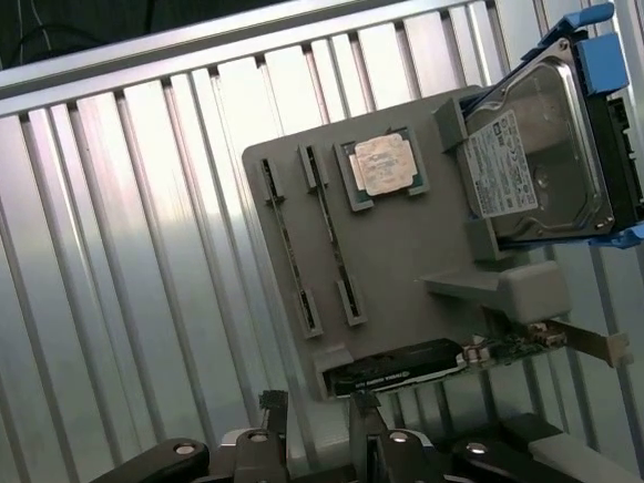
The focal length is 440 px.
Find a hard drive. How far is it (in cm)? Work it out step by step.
Position in the image: (547, 165)
Edge pixels: (524, 65), (566, 238)
Size in pixels = sqrt((566 - 524)**2 + (238 - 65)**2) = 178 px
Real size ~ 10.1 cm
Depth = focal length * real size / size in pixels = 440 * 10.1 / 178 = 25.0 cm
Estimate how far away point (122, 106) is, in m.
0.361
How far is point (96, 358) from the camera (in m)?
0.361
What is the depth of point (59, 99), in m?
0.355
